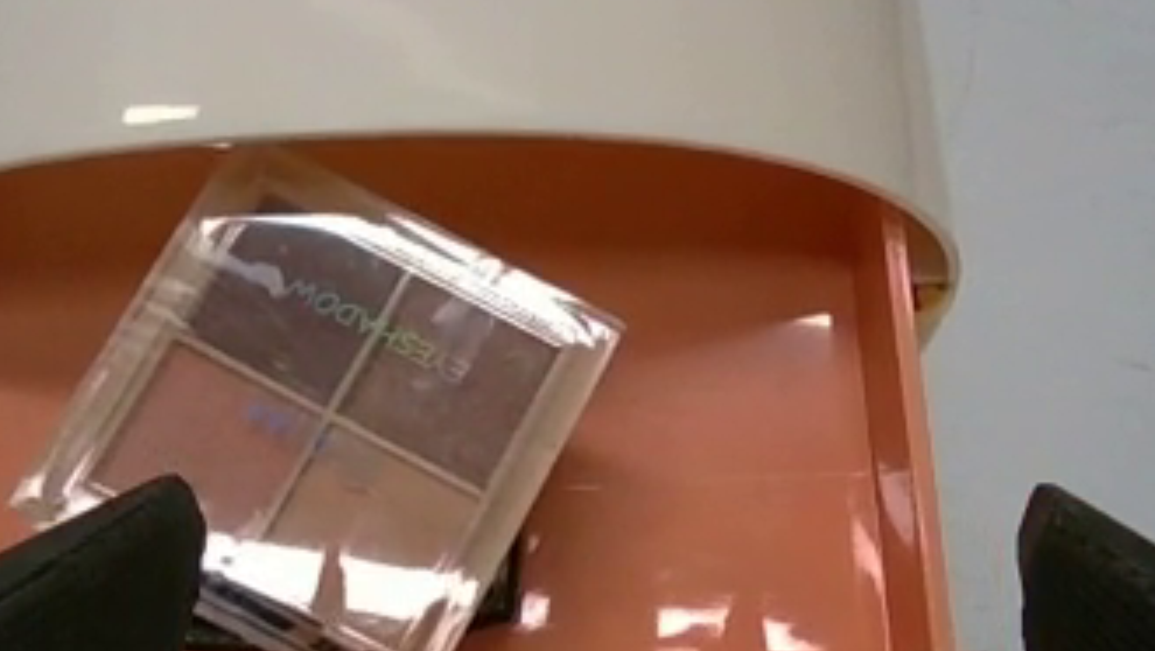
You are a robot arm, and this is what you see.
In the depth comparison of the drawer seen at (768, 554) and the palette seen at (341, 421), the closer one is the palette.
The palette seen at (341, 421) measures 68mm across.
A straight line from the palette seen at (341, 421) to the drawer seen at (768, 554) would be 89mm long.
